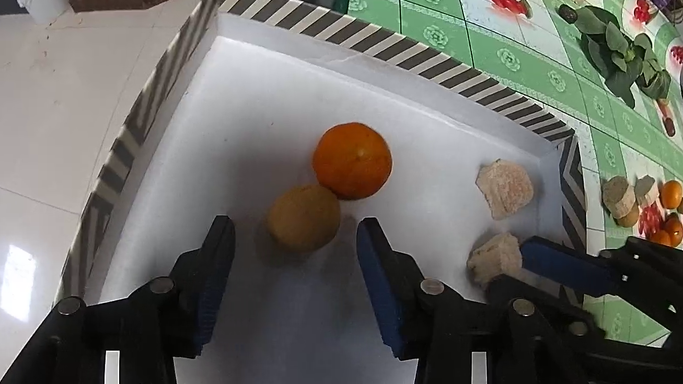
object width the pale round fruit at (302, 219) (metres):
0.03
real distance the pale round fruit at (302, 219) to the orange at (351, 158) (metres):
0.03
distance camera to the orange at (351, 158) (metres):
0.12
